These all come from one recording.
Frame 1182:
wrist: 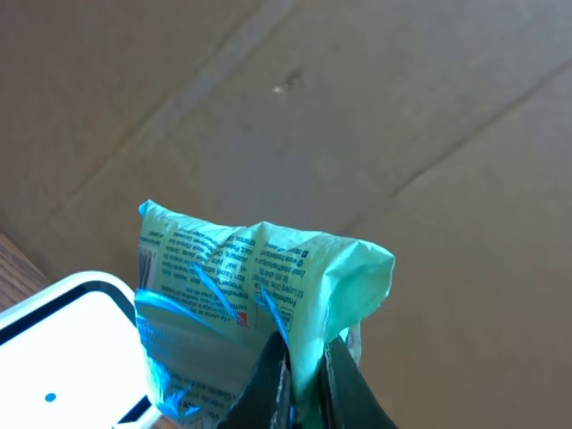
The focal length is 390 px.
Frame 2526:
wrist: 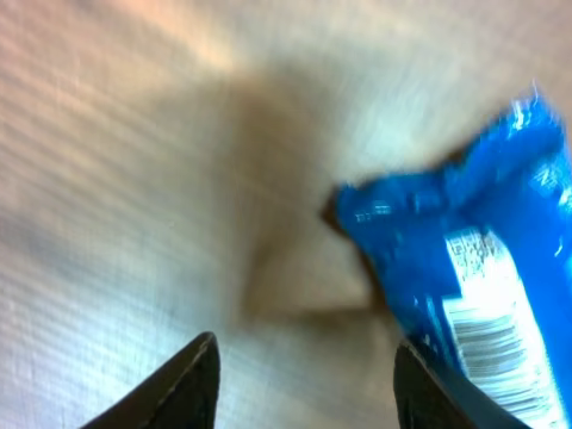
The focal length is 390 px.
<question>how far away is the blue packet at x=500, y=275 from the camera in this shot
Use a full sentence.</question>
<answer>From where the picture was taken, the blue packet at x=500, y=275 is about 9.3 cm away.</answer>
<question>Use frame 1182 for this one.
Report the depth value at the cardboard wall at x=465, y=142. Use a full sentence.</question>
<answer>Looking through the camera, the cardboard wall at x=465, y=142 is about 23.5 cm away.</answer>
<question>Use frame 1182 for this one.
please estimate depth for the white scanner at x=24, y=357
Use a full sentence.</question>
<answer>Seen from the camera, the white scanner at x=24, y=357 lies at a depth of 18.2 cm.</answer>
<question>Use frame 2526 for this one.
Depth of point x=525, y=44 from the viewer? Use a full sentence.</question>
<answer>The z-distance from the camera to point x=525, y=44 is 10.6 cm.</answer>
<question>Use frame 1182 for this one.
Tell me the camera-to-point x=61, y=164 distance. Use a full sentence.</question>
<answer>Seen from the camera, point x=61, y=164 lies at a depth of 28.9 cm.</answer>
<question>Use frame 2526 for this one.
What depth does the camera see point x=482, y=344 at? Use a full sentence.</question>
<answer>The range from the camera to point x=482, y=344 is 9.2 cm.</answer>
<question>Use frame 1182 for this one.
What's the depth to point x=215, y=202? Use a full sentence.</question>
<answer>Point x=215, y=202 has a depth from the camera of 27.5 cm.</answer>
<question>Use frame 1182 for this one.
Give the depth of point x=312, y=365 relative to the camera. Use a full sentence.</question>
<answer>The camera sees point x=312, y=365 at a depth of 8.1 cm.</answer>
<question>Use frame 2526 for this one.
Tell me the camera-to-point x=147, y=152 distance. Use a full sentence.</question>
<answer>The range from the camera to point x=147, y=152 is 10.9 cm.</answer>
